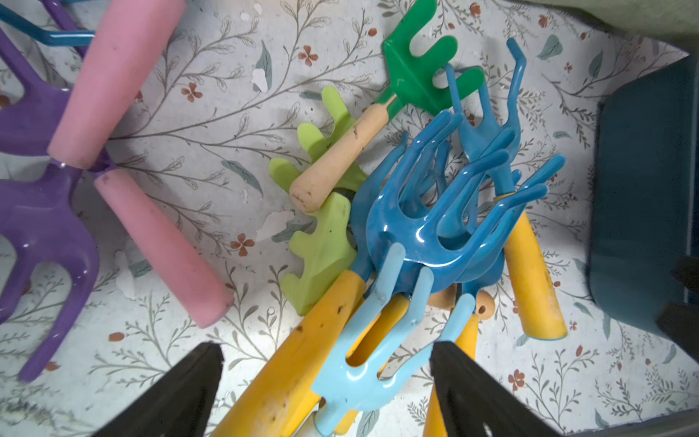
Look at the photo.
Is the rakes at (427, 212) nearer the camera than the spot at (615, 418), or is it the reverse? The rakes at (427, 212)
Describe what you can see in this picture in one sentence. Colourful small hand rakes or garden forks, with purple, blue and green heads and pink, yellow or wooden handles, lie piled on a pale surface with a floral pattern, beside a dark blue container on the right.
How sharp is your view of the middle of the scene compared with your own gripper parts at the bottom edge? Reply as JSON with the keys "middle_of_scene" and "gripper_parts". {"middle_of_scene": "mostly sharp", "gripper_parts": "dark and blurry"}
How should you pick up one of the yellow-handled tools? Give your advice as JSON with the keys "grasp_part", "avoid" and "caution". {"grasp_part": "the yellow handle", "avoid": "the blue prongs", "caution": "lift slowly, as the prongs may catch on other tools in the pile"}
